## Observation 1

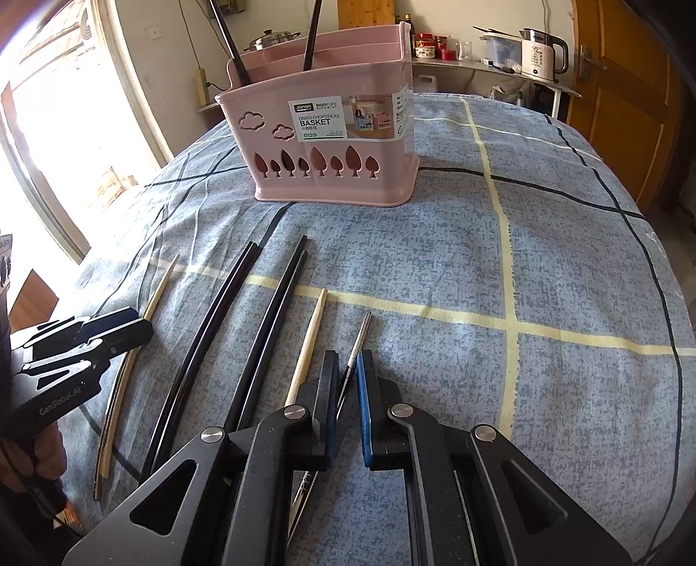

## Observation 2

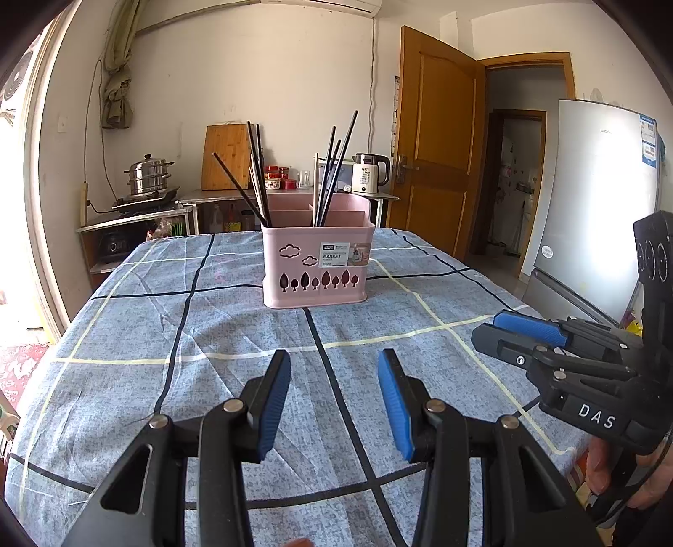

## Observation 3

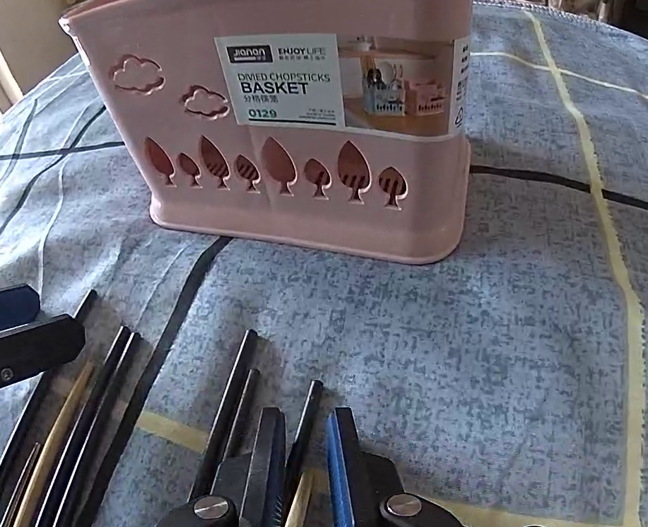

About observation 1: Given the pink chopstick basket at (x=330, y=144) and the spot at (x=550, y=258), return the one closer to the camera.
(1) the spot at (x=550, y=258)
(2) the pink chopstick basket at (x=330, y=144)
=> (1) the spot at (x=550, y=258)
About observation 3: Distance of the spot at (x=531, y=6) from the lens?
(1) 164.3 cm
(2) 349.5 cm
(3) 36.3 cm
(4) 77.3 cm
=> (3) 36.3 cm
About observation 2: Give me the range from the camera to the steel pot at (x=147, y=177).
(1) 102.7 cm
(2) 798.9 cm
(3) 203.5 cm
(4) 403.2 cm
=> (1) 102.7 cm
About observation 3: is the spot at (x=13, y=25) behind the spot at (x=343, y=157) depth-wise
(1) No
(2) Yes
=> (2) Yes
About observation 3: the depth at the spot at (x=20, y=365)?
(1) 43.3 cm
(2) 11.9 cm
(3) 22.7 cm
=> (2) 11.9 cm
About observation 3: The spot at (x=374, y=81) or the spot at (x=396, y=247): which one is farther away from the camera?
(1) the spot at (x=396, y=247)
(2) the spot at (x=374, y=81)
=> (1) the spot at (x=396, y=247)
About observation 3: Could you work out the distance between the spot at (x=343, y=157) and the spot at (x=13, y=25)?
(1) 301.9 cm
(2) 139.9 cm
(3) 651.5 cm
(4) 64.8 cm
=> (2) 139.9 cm
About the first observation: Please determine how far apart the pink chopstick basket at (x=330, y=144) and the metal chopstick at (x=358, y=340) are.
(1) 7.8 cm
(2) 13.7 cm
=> (2) 13.7 cm
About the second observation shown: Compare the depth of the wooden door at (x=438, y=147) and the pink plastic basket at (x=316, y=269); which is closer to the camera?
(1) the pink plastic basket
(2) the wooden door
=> (1) the pink plastic basket
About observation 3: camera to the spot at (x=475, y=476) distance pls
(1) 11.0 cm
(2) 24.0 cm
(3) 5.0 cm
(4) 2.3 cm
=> (1) 11.0 cm
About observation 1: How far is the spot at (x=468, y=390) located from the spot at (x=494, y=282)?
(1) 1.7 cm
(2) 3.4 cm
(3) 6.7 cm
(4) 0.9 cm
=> (3) 6.7 cm
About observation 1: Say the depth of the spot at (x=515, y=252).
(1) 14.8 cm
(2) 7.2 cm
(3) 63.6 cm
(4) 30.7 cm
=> (1) 14.8 cm
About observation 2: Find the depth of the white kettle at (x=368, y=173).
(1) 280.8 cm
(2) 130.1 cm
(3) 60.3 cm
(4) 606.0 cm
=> (2) 130.1 cm
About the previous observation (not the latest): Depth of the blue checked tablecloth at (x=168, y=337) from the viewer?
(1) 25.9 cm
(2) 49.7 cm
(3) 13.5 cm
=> (1) 25.9 cm
